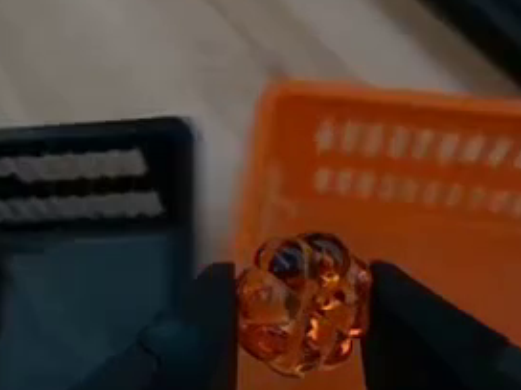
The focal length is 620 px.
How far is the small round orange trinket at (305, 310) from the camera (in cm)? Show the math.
True size ~ 2.1 cm
Opposite edges: (305, 234), (305, 373)
Apparent size = 373 - 234 = 139 px
Depth = focal length * true size / apparent size = 620 * 2.1 / 139 = 9.4 cm
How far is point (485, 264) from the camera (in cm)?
20.5
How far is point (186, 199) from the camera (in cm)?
16.9
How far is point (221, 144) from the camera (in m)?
0.235
